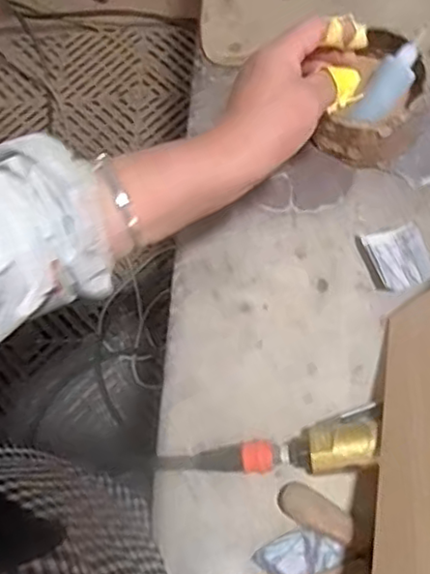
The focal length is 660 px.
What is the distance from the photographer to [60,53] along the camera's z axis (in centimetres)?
175.9

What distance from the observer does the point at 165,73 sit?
5.525 ft

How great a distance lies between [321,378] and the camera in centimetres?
57.7

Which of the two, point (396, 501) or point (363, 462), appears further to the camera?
point (363, 462)

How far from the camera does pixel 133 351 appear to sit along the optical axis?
148.9 centimetres

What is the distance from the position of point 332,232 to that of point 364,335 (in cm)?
10.5

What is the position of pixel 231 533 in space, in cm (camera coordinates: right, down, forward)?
(1.7, 20.1, 55.0)

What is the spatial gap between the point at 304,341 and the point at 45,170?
0.280m

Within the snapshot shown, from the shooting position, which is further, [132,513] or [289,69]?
[132,513]

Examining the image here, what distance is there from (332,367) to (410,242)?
0.137 metres

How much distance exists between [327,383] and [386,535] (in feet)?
0.518

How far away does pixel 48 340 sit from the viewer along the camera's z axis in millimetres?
1490

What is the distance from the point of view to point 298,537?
53.8 cm

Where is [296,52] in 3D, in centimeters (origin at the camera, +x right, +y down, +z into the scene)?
(5.9, -16.5, 45.6)

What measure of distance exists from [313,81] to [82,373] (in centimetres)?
114.1

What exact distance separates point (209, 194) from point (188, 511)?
0.269 m

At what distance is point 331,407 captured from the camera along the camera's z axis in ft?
1.856

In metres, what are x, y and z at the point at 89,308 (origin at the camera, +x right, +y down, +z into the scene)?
(-0.256, 0.044, 1.492)

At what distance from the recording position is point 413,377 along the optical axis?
49.3 centimetres

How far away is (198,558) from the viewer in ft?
1.794

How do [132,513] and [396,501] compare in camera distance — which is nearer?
[396,501]
